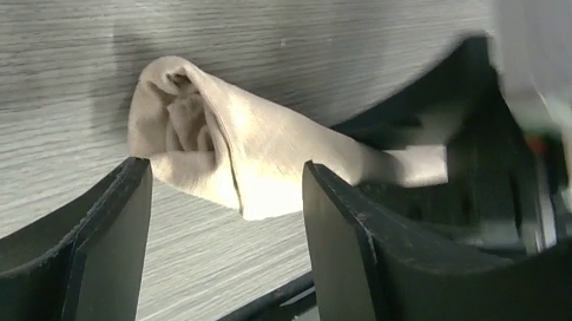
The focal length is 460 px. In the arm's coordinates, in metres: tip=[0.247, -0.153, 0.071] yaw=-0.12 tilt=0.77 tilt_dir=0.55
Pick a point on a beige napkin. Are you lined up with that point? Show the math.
Beige napkin: pixel (224, 144)
Spot straight below the gripper: (148, 113)
Error right in the image ≈ 0.016 m
Error up in the image ≈ -0.006 m
Image right, in the arm's axes = (cos(yaw), sin(yaw)) = (cos(-0.12), sin(-0.12)) = (0.993, -0.120)
Image up, in the arm's axes = (-sin(yaw), cos(yaw)) = (0.120, 0.993)
Move = error right × image right + error up × image up = 0.016 × (0.993, -0.120) + (-0.006) × (0.120, 0.993) = (0.015, -0.008) m
New position = tip + move = (0.247, -0.153) + (0.015, -0.008) = (0.262, -0.161) m
Length of the move = √(0.015² + (-0.008)²) = 0.017 m
Lined up (within 0.02 m)? 0.017 < 0.02, so yes
